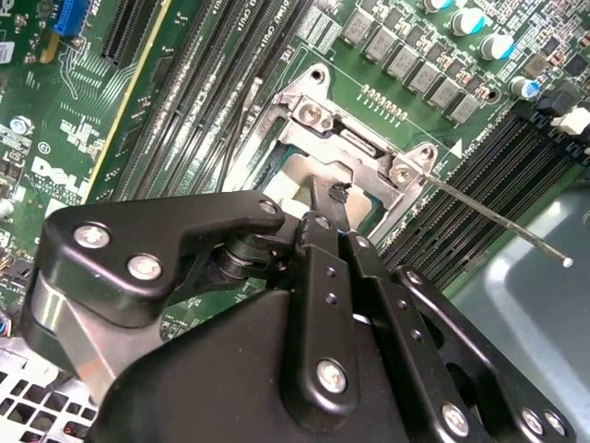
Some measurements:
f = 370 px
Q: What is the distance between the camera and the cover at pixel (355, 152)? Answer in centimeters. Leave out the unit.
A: 15.0
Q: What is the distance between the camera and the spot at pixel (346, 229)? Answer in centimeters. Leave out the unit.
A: 13.7
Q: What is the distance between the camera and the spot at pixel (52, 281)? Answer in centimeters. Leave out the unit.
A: 6.5
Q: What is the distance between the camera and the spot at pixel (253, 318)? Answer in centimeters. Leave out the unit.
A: 7.5
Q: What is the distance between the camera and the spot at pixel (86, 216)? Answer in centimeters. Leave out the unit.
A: 7.1
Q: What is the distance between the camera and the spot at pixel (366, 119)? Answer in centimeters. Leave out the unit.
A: 14.8
